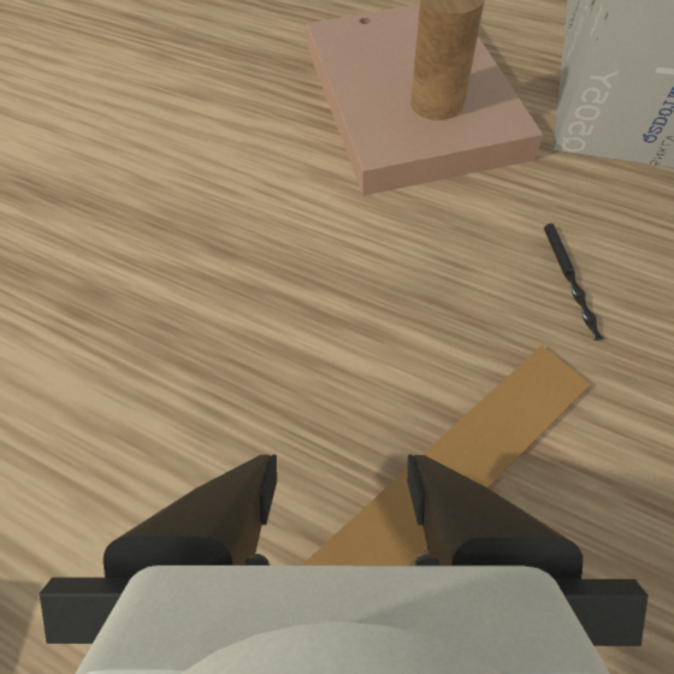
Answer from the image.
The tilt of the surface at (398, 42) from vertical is 90°.
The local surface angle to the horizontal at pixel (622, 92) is 90°.
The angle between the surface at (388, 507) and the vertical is 90°.
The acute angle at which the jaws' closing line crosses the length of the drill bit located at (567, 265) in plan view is 82°.
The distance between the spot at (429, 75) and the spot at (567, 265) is 4.7 in.
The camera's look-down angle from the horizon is 60°.
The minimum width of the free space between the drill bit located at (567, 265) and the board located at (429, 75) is 1.9 in.
